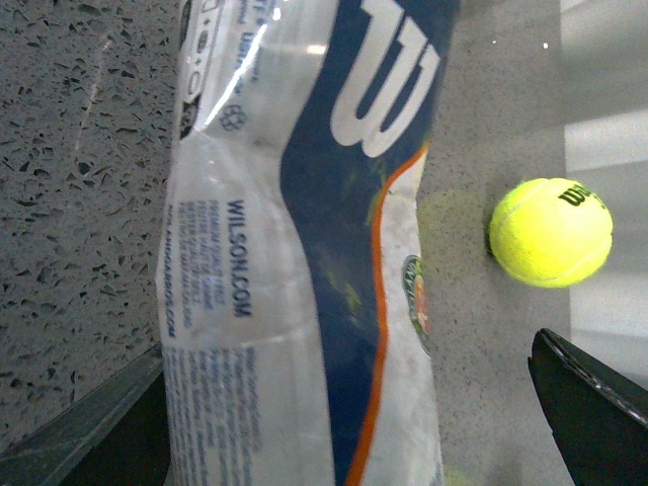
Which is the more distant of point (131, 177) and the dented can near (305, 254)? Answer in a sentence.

Point (131, 177) is further away.

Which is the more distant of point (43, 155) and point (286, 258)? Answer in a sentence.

Point (43, 155) is further away.

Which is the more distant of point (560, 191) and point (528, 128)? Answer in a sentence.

Point (528, 128) is further away.

